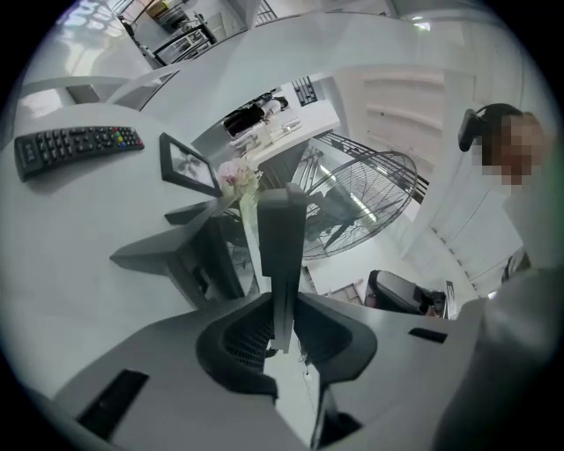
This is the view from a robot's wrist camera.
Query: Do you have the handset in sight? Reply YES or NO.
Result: YES
